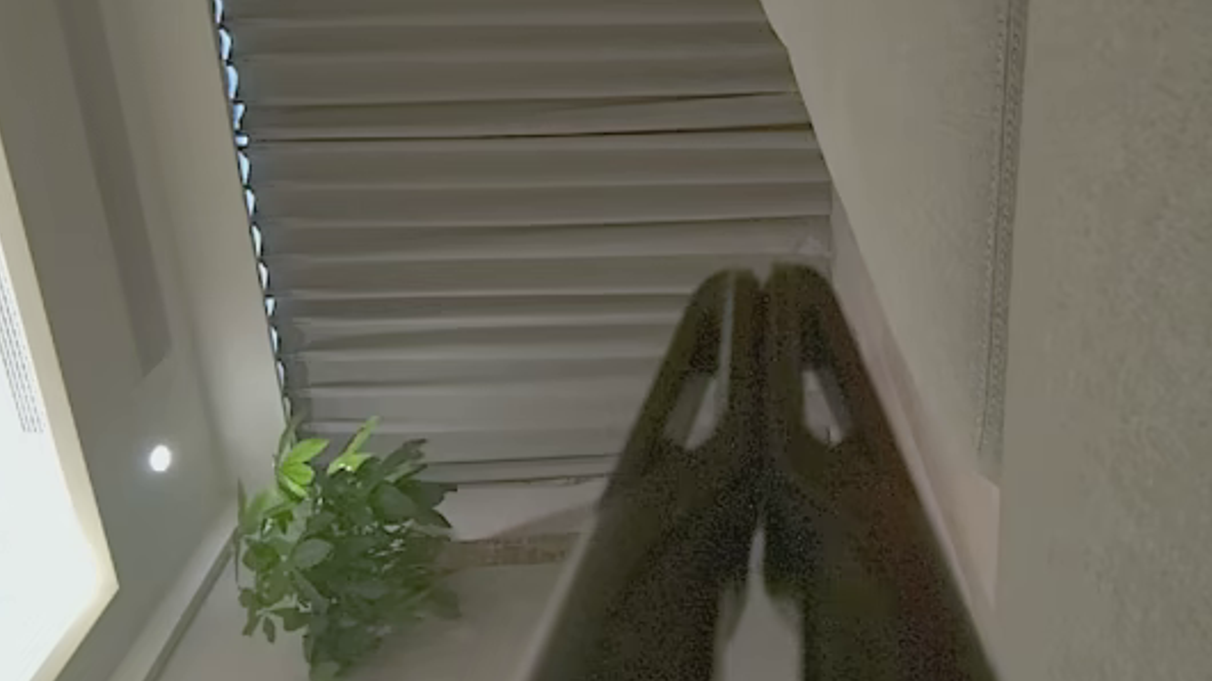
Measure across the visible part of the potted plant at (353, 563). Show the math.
True size ≈ 62.0 cm
Edges: (237, 575), (447, 555)
Apparent size = √((447 - 237)² + (575 - 555)²) = 211 px
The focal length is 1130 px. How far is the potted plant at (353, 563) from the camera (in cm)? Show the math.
Distance from the camera = focal length × true size / apparent size = 1130 × 62.0 / 211 = 332.0 cm
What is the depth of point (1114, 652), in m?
0.293
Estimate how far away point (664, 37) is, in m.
3.787
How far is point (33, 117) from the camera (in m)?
3.121
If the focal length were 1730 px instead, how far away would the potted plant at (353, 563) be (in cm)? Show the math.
Distance from the camera = focal length × true size / apparent size = 1730 × 62.0 / 211 = 508.3 cm
